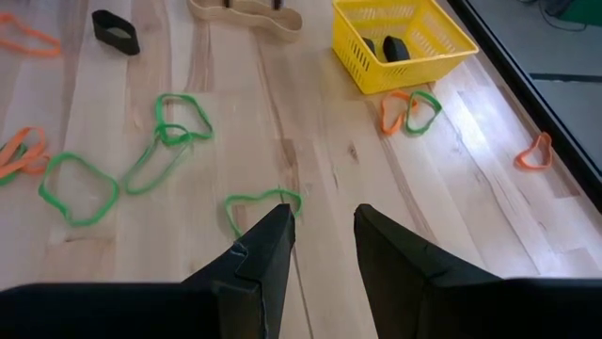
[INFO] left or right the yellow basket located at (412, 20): right
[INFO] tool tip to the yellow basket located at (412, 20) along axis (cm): 36.7
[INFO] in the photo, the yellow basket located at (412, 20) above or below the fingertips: above
